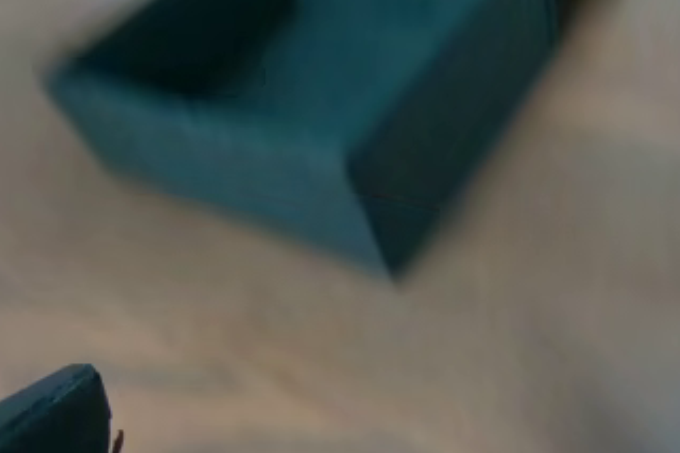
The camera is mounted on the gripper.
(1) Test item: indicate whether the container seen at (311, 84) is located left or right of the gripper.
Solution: For the container seen at (311, 84), it's left.
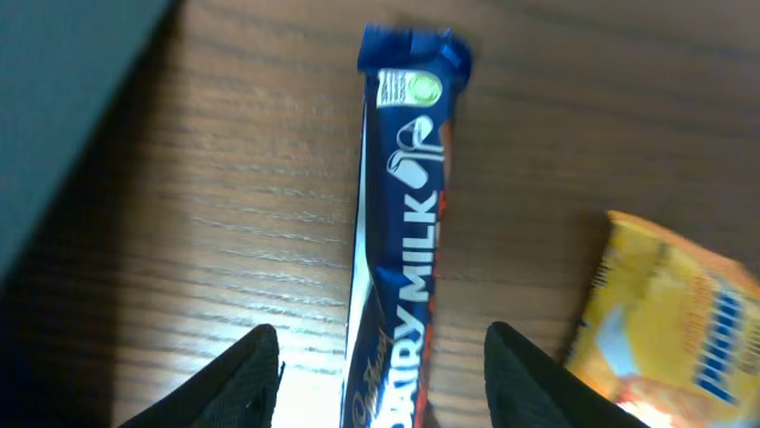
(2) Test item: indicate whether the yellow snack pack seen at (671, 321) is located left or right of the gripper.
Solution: For the yellow snack pack seen at (671, 321), it's right.
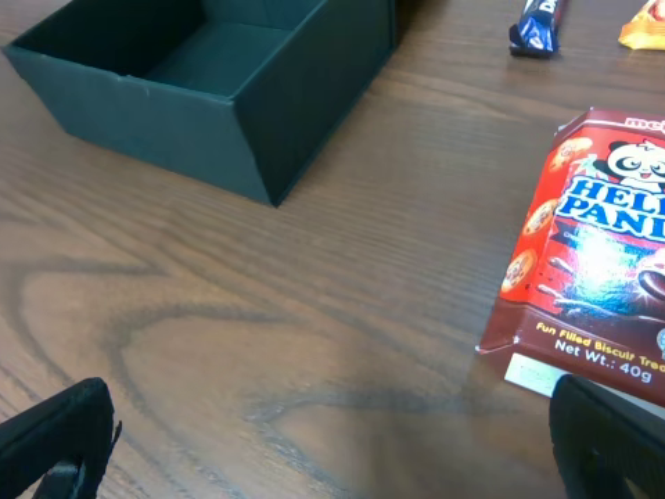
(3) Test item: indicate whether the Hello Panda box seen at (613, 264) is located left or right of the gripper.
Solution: For the Hello Panda box seen at (613, 264), it's right.
